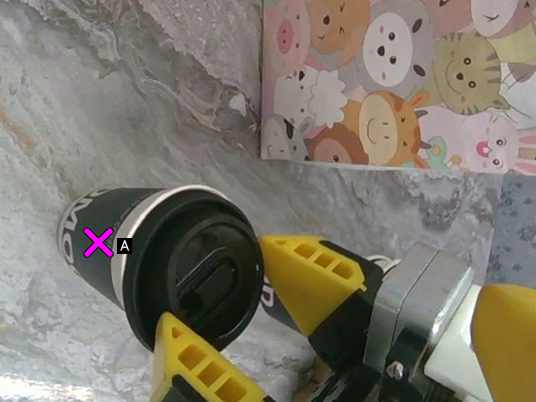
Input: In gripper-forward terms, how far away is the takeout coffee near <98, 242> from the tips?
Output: About 153 mm, forward only.
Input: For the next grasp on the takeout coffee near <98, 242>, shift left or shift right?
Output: left
